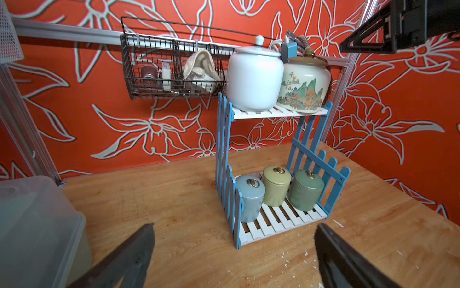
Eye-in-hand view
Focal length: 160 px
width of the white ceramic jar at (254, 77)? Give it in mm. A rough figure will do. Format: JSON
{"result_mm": 114}
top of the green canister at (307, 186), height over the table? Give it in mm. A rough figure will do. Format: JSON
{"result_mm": 109}
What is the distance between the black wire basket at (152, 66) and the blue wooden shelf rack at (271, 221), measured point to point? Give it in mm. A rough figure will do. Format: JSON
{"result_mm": 491}
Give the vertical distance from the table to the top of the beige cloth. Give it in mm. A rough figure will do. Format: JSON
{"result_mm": 367}
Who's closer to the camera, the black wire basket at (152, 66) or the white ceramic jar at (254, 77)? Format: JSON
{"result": "white ceramic jar"}
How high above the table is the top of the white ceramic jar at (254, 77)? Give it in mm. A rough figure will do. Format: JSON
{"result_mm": 384}
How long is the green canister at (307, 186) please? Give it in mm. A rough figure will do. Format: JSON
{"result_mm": 109}
